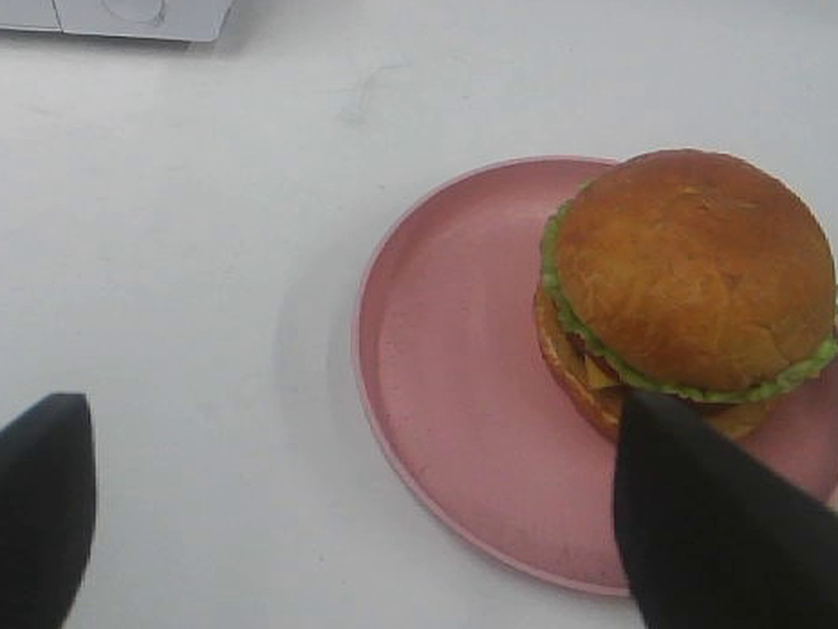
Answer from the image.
- With pixel x growing to the right, is the gripper's x-coordinate smaller or larger than the burger seen at (x=690, y=272)'s in the camera image? Format: JSON
- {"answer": "smaller"}
- Which way must the camera pan, left or right, for the burger seen at (x=690, y=272) to arrive at the middle of the frame? Format: JSON
- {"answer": "right"}
